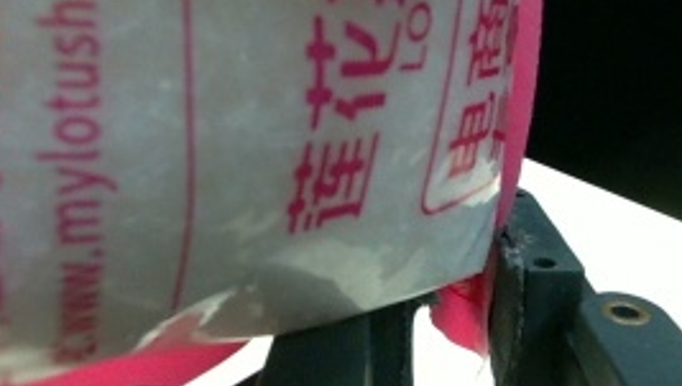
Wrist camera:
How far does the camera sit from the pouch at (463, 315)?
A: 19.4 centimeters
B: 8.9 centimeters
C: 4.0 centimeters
B
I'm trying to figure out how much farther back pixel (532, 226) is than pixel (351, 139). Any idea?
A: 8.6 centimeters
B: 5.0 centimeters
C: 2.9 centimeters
C
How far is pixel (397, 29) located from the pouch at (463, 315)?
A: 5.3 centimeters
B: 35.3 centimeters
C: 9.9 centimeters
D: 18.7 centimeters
A
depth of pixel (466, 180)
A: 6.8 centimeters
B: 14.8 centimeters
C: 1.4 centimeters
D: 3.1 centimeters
A
